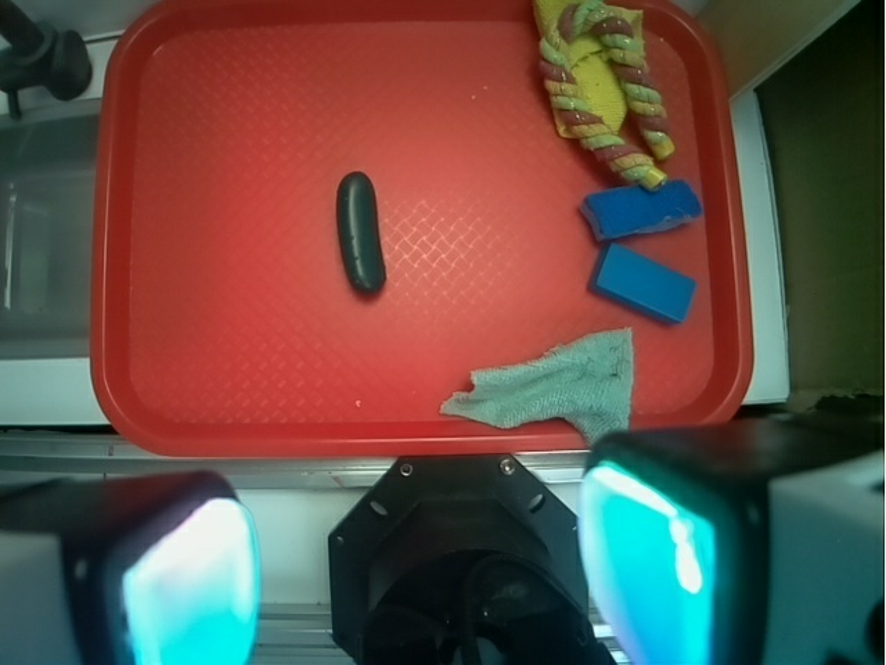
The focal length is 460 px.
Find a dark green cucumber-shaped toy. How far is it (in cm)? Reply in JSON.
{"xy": [360, 232], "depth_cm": 26.4}
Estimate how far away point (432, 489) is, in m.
0.259
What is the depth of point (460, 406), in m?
0.273
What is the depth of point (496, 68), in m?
0.292
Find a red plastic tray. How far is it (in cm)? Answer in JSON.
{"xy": [206, 360], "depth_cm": 27.9}
